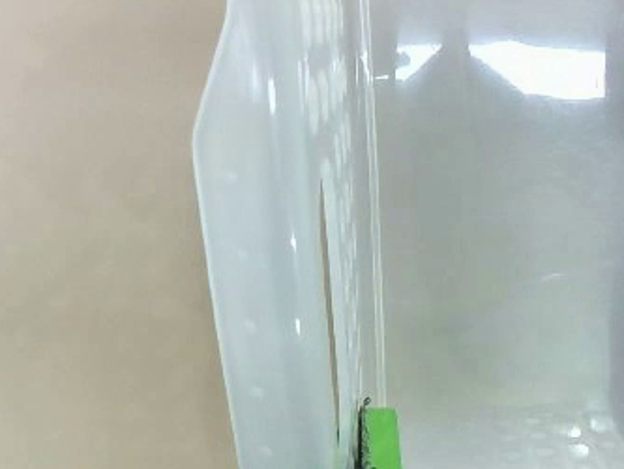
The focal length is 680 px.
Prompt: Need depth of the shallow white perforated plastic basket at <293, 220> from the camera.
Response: around 8.5 centimetres

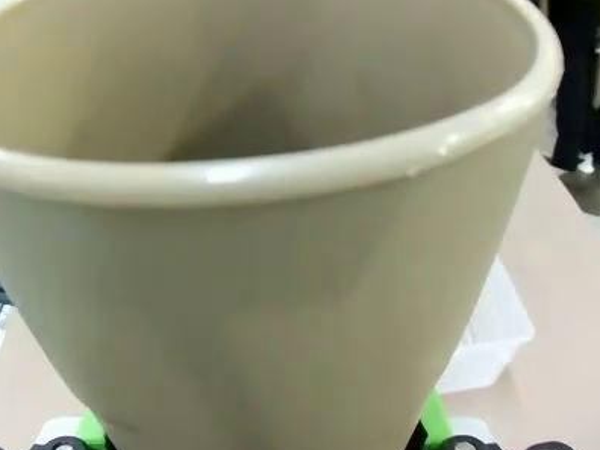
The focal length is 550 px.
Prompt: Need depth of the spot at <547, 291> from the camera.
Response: around 47.3 centimetres

